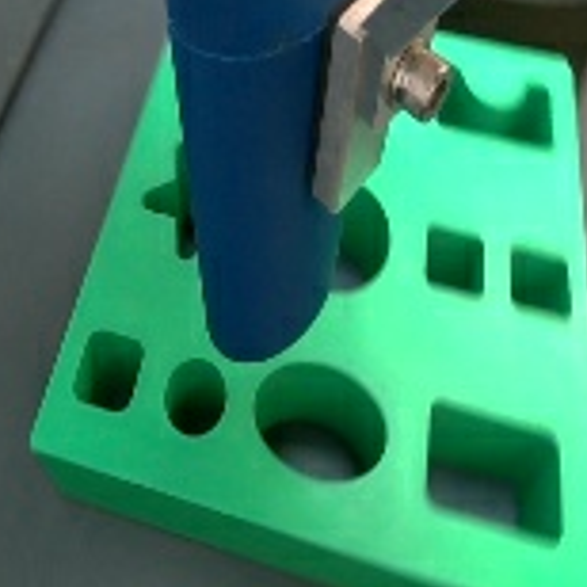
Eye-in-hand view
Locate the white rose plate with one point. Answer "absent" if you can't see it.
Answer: absent
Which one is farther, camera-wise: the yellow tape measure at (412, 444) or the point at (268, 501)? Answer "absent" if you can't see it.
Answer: absent
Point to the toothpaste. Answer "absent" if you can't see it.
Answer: absent
